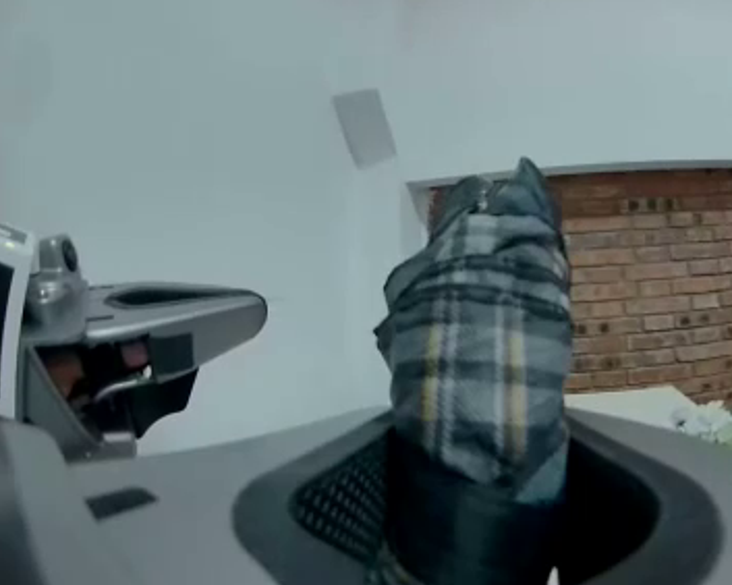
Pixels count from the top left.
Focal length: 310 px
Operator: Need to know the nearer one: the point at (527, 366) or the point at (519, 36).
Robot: the point at (527, 366)
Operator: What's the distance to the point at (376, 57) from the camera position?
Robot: 31.7 in
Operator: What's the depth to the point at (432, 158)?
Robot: 36.5 in
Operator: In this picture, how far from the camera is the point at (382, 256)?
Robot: 37.6 in
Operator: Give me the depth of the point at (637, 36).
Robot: 22.5 in
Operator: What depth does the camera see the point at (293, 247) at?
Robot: 30.1 in
